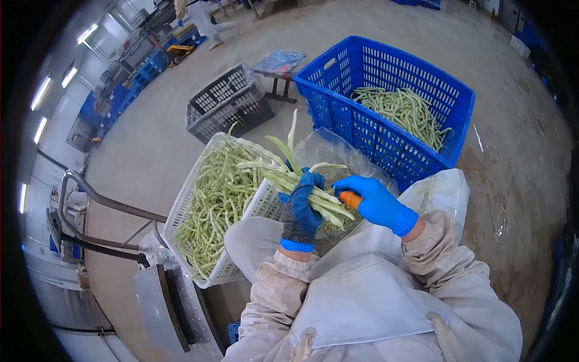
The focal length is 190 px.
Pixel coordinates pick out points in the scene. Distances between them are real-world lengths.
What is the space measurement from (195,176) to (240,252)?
55.3 centimetres

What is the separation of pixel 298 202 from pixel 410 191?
1.160ft

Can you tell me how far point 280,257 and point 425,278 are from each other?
0.294 metres

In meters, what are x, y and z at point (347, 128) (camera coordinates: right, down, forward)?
(0.201, -0.273, 0.765)

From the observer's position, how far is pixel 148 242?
984 millimetres

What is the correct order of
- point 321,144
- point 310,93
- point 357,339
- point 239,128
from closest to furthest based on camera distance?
point 357,339 → point 310,93 → point 321,144 → point 239,128

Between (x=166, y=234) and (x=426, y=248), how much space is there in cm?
105.0

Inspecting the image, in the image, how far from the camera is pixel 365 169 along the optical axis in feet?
2.521

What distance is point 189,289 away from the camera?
0.780 m

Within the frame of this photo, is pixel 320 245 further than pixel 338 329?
Yes

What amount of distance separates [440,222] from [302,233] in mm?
248

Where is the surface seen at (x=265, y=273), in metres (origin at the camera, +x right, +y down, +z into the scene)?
(-0.066, 0.152, 0.316)

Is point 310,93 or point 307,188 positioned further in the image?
point 310,93

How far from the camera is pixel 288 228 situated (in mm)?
327

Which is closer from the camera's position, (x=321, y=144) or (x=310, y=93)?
(x=310, y=93)

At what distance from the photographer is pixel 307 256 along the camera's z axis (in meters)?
0.338

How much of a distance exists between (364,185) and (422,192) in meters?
0.237

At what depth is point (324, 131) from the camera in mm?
862

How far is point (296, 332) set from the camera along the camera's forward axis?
19.9 cm

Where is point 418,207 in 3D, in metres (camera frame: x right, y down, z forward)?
(0.297, 0.041, 0.404)

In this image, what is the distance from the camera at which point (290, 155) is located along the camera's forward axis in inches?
14.13

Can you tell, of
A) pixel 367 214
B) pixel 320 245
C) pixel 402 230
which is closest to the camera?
pixel 402 230

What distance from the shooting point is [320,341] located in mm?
166
